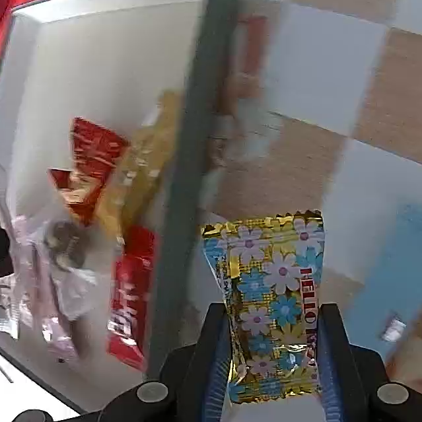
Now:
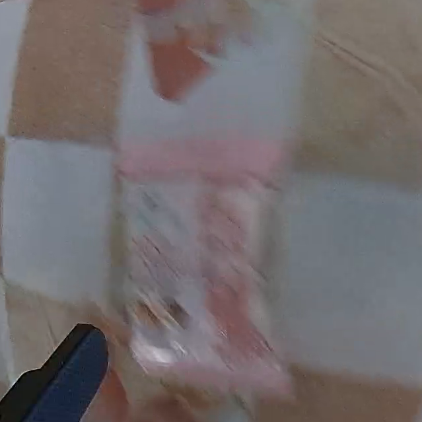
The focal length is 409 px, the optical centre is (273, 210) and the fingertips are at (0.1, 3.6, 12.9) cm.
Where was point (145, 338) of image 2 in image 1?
out of view
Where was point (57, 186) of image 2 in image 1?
[396, 192]
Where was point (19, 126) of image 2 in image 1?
[368, 134]
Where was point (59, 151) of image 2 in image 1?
[412, 168]
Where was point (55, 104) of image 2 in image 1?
[412, 129]
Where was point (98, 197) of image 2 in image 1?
out of view
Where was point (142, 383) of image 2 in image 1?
[416, 364]
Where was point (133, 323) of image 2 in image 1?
out of view
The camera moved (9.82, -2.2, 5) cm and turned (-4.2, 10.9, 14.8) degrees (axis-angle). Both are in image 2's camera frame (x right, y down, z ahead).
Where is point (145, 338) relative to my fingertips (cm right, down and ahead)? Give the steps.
Same point in image 1: out of view, so can't triangulate
Depth ≈ 13.7 cm
Right of the camera ≈ -4.6 cm
Down from the camera ≈ 4.6 cm
Offset = (right, down, depth) − fingertips = (-4.6, 4.6, 13.7) − (0.1, 3.6, 12.9) = (-4.7, 1.0, 0.8) cm
Would the fingertips close on that exact spot? maybe
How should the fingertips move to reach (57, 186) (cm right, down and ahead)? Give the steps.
Same point in image 1: (396, 192)
Lens distortion: too large to triangulate
Depth ≈ 13.8 cm
Right of the camera ≈ -8.1 cm
Down from the camera ≈ -0.9 cm
Offset = (right, down, depth) − fingertips = (-8.1, -0.9, 13.8) − (0.1, 3.6, 12.9) = (-8.2, -4.5, 0.9) cm
Would the fingertips close on that exact spot? no
